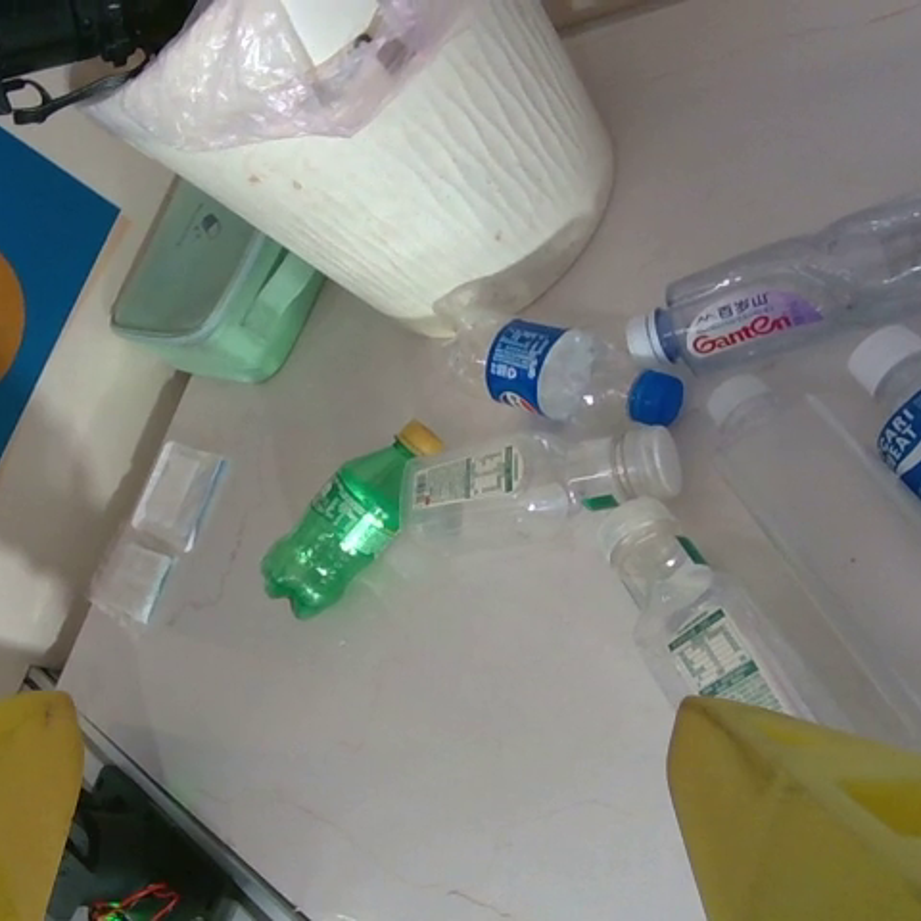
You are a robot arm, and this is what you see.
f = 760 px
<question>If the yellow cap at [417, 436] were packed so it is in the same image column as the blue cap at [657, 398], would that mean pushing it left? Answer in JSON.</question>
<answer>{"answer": "no"}</answer>
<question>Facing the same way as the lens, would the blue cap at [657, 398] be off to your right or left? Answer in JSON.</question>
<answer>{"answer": "right"}</answer>
